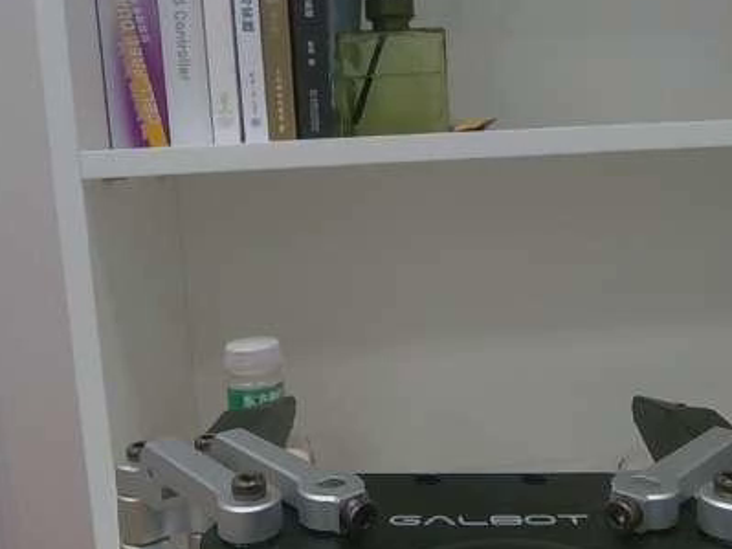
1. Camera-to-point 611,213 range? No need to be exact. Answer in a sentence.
The camera is 29 inches from point 611,213.
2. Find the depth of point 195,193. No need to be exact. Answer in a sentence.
It's roughly 29 inches from the lens.
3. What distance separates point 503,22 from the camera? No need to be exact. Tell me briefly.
Somewhere near 28 inches.
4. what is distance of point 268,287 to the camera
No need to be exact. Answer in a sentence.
I'd say 29 inches.
